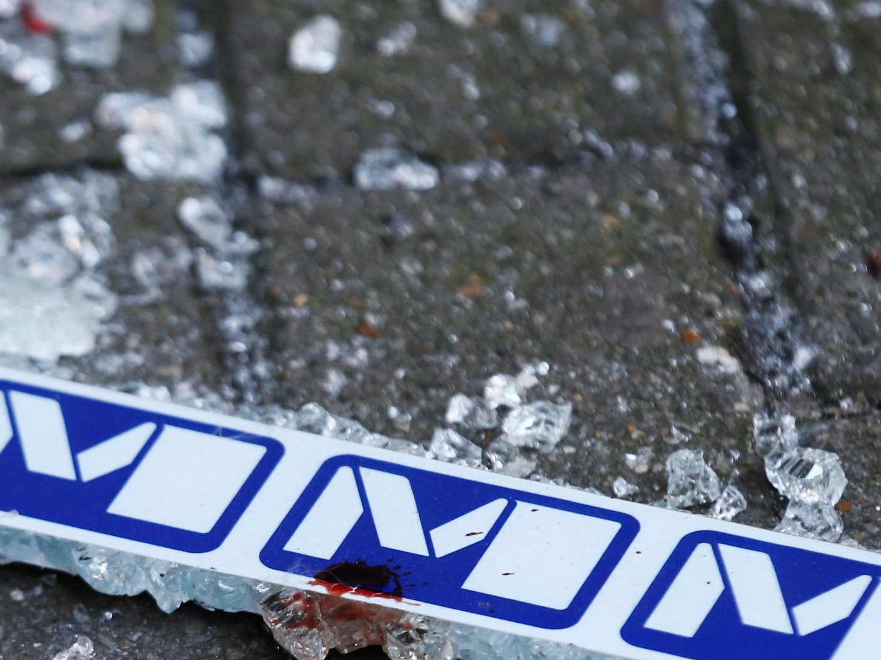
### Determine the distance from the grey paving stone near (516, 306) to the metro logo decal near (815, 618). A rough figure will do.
10cm

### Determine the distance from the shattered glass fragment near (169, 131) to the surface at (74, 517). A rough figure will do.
11cm

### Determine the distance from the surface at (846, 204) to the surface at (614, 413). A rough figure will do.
7cm

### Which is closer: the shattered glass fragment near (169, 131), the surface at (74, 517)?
the surface at (74, 517)

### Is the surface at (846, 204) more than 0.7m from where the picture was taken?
no

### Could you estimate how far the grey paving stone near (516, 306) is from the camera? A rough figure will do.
44cm

